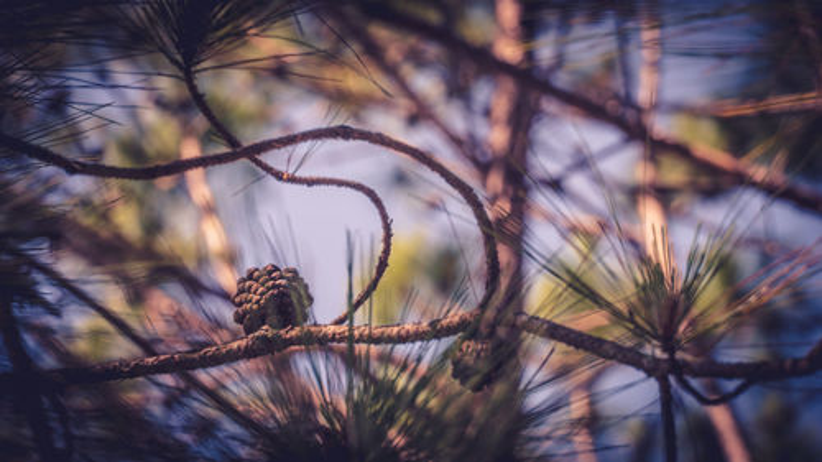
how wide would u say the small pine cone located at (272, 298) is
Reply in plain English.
The small pine cone located at (272, 298) is roughly 2.0 in across.

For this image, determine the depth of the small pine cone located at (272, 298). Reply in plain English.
The small pine cone located at (272, 298) appears at a camera distance of 17.1 in.

